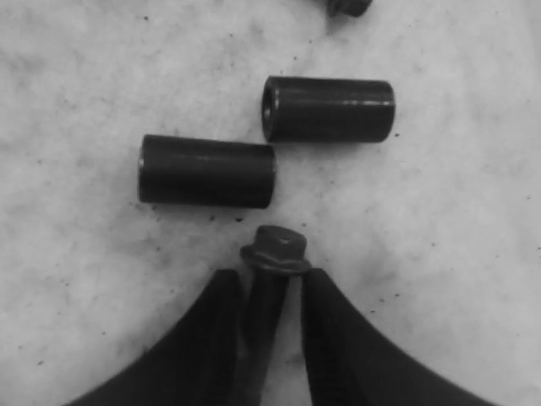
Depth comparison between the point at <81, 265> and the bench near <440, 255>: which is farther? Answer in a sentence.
Depth comparison of the point at <81, 265> and the bench near <440, 255>: the farther is the bench near <440, 255>.
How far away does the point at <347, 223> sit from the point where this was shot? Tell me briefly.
The depth at the point at <347, 223> is 5.1 inches.
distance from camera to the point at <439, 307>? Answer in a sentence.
The point at <439, 307> has a depth from the camera of 5.4 inches.
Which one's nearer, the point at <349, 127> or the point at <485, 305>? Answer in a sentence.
Of the point at <349, 127> and the point at <485, 305>, the lower depth value goes to the point at <349, 127>.
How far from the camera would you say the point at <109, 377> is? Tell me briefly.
The depth of the point at <109, 377> is 4.6 inches.
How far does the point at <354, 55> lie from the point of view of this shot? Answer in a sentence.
The point at <354, 55> appears at a camera distance of 4.9 inches.
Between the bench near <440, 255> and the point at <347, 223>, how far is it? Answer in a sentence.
The Euclidean distance from the point at <347, 223> to the bench near <440, 255> measures 1.4 inches.
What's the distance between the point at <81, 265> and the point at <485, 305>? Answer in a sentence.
The direct distance between the point at <81, 265> and the point at <485, 305> works out to 5.0 inches.
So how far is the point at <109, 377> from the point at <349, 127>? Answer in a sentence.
The direct distance between the point at <109, 377> and the point at <349, 127> works out to 3.7 inches.
